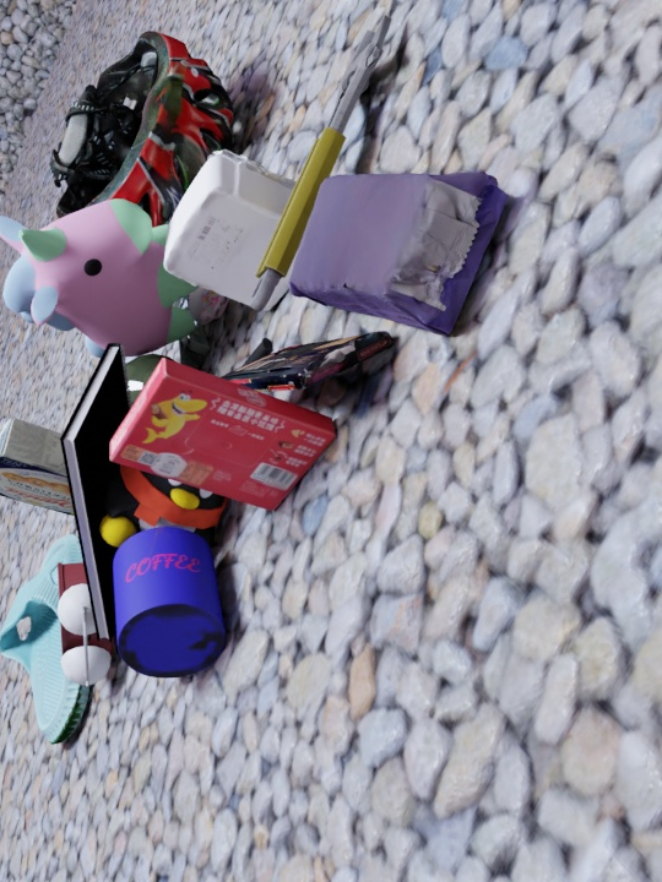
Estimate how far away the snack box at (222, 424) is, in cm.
78.1
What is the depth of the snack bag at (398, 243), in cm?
74.1
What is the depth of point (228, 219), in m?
0.89
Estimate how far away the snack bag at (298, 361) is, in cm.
79.2
